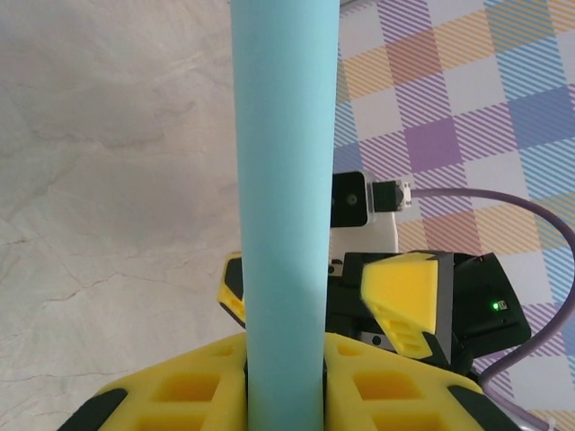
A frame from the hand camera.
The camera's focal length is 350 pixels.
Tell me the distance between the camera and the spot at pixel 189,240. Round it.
16 in

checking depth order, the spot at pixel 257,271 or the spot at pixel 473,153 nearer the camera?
The spot at pixel 257,271

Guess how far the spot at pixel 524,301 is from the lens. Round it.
24 in

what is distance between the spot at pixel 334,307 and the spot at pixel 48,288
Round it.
8 in

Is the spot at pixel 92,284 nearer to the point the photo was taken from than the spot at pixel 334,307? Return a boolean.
False

